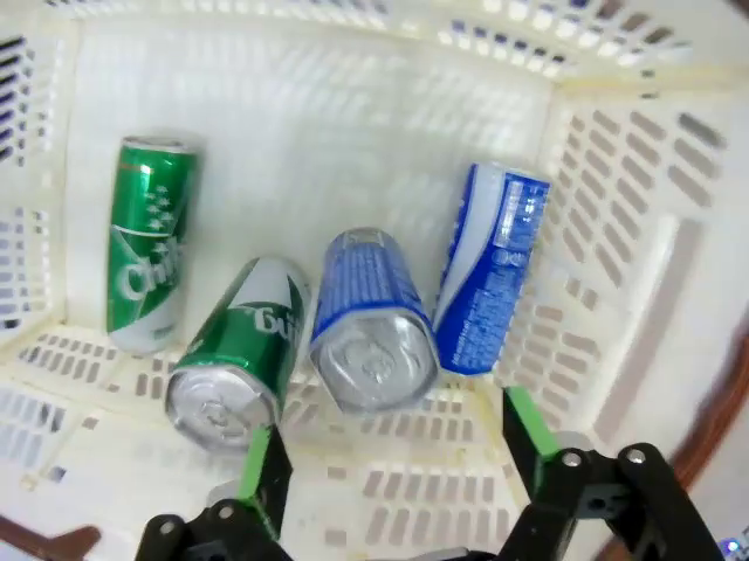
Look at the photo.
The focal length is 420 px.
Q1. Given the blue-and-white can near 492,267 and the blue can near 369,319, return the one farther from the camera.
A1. The blue-and-white can

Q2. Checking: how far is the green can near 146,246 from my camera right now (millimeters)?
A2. 220 millimeters

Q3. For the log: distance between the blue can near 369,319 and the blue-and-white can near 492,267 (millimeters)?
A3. 115 millimeters

